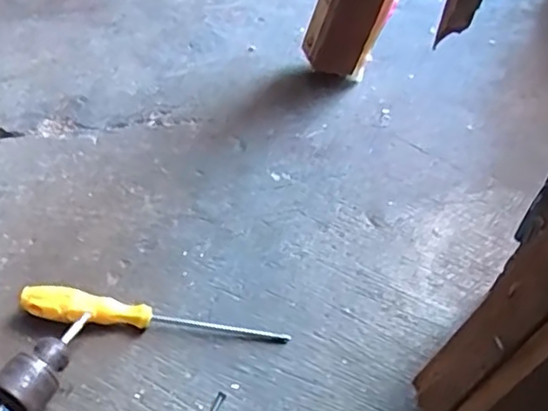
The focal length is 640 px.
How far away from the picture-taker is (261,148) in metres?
0.694

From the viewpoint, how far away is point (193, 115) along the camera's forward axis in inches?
28.46

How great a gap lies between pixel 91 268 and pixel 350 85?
390 millimetres

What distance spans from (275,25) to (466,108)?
0.882 feet

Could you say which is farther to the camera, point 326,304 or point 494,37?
point 494,37

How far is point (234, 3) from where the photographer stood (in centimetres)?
88.2

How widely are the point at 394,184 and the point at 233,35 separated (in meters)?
0.309

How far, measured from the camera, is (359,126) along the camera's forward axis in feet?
2.438

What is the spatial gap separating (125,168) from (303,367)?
0.279 meters

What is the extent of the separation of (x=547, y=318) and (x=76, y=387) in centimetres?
34.2

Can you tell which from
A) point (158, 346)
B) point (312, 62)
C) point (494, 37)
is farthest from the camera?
point (494, 37)

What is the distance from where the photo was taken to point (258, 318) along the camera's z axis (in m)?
0.553

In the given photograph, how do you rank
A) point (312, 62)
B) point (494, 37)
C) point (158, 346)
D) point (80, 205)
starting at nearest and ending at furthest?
point (158, 346) < point (80, 205) < point (312, 62) < point (494, 37)

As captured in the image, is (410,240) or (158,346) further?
(410,240)

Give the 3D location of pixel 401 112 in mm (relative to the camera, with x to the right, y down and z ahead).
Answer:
(147, -108, 763)

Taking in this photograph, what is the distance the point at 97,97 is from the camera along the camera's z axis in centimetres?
73.0

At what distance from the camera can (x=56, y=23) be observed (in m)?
0.830

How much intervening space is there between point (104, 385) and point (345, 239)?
26.3 cm

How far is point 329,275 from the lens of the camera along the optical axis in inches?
23.41

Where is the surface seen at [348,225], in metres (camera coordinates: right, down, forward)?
(0.073, 0.019, 0.642)

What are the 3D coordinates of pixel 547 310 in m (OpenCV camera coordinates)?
(0.157, 0.061, 0.381)

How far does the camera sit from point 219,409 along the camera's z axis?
1.627ft

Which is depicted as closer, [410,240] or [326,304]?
[326,304]
